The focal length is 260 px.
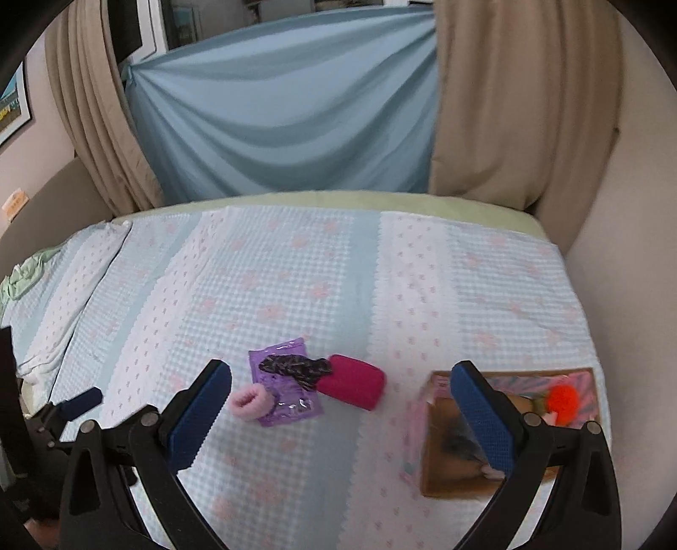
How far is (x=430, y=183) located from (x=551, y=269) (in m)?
0.448

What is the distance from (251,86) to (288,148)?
294 mm

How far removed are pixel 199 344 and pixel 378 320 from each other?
0.368m

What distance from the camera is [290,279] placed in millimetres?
556

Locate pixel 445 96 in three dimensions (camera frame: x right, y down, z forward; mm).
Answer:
(281, -508, 501)

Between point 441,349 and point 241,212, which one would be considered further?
point 241,212

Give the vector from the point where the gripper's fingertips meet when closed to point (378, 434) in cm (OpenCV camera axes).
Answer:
(5.9, 18.5, 22.0)

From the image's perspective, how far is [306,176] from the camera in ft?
3.139

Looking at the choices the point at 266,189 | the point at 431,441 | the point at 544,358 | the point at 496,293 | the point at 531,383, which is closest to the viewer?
the point at 431,441

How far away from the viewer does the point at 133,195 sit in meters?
0.835

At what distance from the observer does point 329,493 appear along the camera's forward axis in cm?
29.5

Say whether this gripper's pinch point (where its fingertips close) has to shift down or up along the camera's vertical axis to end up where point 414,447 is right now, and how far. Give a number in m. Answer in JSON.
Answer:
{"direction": "down", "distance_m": 0.195}

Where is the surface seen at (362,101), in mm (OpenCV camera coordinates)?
(78, -623, 693)

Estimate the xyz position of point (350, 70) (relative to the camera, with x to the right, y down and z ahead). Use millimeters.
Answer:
(39, -698, 608)

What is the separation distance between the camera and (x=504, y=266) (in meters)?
0.521

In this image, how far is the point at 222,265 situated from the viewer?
607 millimetres

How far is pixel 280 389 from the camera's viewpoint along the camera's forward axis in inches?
16.19

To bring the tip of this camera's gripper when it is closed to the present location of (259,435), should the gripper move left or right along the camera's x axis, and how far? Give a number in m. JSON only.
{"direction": "left", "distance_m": 0.130}

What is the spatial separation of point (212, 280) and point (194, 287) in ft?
0.174

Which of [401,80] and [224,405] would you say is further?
[401,80]

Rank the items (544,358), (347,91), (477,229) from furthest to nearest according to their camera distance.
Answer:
(347,91) > (477,229) > (544,358)

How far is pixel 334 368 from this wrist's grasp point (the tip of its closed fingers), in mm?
276

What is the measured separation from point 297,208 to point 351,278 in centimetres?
30.4

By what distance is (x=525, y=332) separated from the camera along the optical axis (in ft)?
1.364

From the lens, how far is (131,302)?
1.848 feet

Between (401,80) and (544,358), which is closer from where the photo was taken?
(544,358)
